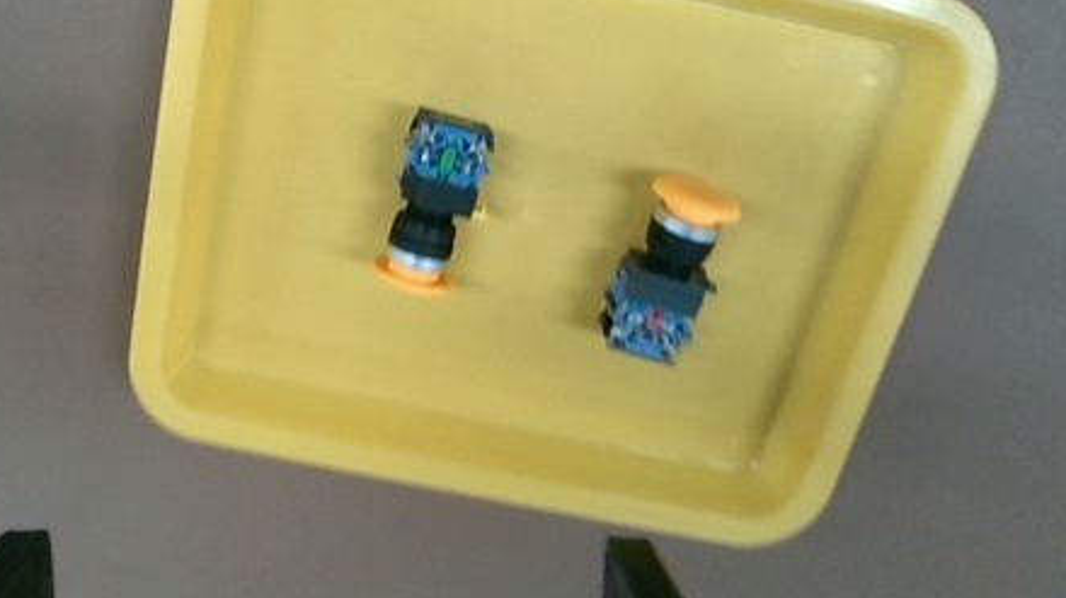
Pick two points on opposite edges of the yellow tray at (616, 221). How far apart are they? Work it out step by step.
Actual size ≈ 33.4 cm
Opposite edges: (157, 128), (915, 283)
Size in the image = √((915 − 157)² + (283 − 128)²) = 774 px
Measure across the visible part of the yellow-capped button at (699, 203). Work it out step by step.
Actual size ≈ 3.8 cm
Opposite edges: (653, 184), (738, 220)
Size in the image = √((738 − 653)² + (220 − 184)²) = 92 px
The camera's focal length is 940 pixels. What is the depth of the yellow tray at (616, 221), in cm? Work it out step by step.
Distance from the camera = focal length × actual size ÷ size in the image = 940 × 33.4 ÷ 774 = 40.6 cm
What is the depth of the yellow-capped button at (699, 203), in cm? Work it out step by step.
Distance from the camera = focal length × actual size ÷ size in the image = 940 × 3.8 ÷ 92 = 38.8 cm
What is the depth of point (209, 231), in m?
0.436
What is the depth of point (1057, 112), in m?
0.405
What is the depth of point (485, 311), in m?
0.445
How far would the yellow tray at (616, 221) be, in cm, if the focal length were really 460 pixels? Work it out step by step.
Distance from the camera = focal length × actual size ÷ size in the image = 460 × 33.4 ÷ 774 = 19.9 cm
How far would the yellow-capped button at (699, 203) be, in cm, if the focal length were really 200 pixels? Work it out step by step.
Distance from the camera = focal length × actual size ÷ size in the image = 200 × 3.8 ÷ 92 = 8.3 cm
